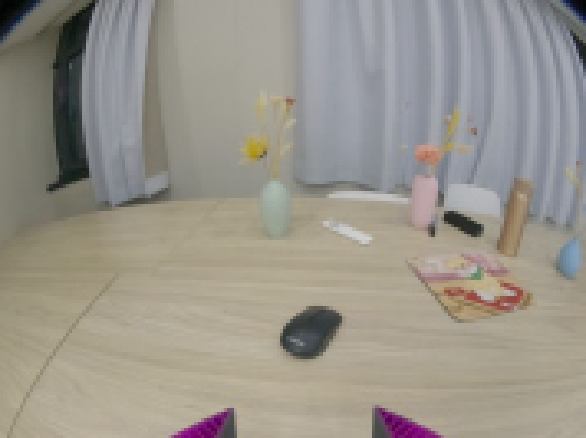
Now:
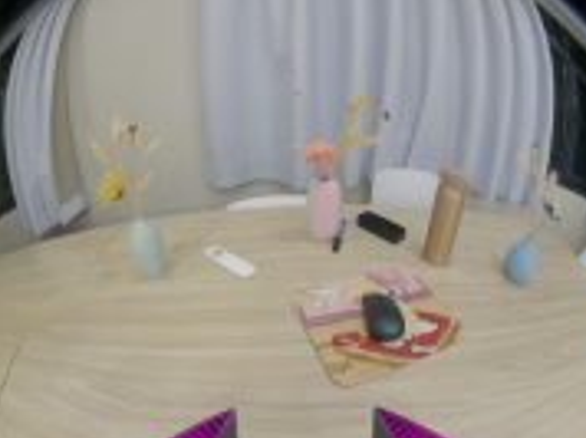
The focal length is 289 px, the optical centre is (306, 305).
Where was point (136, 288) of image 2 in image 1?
[258, 242]
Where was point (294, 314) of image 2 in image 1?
[411, 272]
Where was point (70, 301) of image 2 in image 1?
[180, 248]
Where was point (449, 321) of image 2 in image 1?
[523, 291]
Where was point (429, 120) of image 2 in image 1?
[492, 142]
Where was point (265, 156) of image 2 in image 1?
[352, 160]
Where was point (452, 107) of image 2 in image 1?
[510, 132]
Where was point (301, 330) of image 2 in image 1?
[419, 283]
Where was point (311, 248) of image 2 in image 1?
[411, 232]
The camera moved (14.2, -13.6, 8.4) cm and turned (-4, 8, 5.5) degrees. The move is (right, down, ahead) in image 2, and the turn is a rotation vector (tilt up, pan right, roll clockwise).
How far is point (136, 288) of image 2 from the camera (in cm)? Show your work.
Match in image 1: (258, 242)
Lens distortion: too large to triangulate
Estimated depth ≈ 52.5 cm
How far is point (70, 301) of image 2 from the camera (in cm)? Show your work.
Match in image 1: (180, 248)
Lens distortion: too large to triangulate
Estimated depth ≈ 49.4 cm
